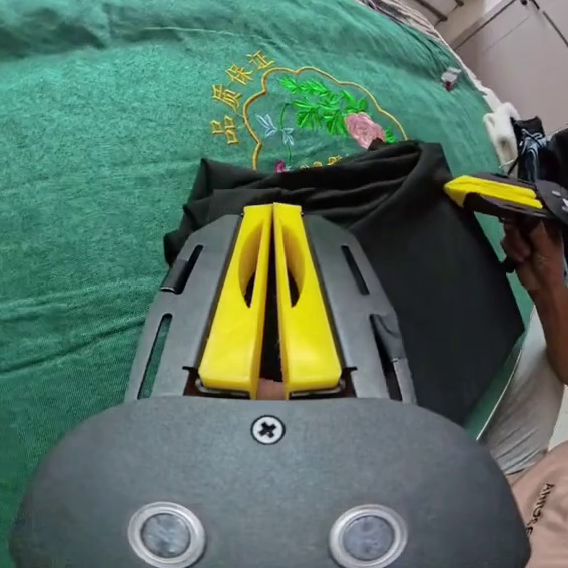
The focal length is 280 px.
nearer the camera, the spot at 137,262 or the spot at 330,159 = spot at 137,262
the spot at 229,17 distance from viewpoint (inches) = 9.3
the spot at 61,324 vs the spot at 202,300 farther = spot at 61,324
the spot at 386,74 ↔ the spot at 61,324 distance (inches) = 22.4
